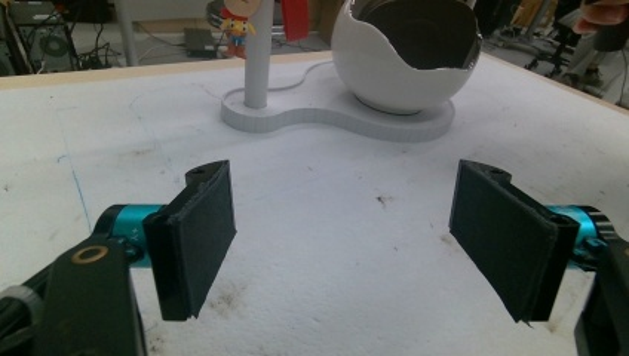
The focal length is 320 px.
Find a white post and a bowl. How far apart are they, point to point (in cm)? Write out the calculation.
White post: pixel (260, 57), depth ≈ 25.6 cm
Bowl: pixel (405, 40), depth ≈ 27.7 cm
Offset in the image plane ≈ 12.4 cm
Depth offset = 27.7 - 25.6 = 2.1 cm
Total distance = sqrt(offset in the image plane^2 + depth offset^2) = sqrt(12.4^2 + 2.1^2) = 12.6 cm
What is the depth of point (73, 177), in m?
0.202
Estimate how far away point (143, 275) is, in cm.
15.9
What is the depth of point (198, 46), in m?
2.035
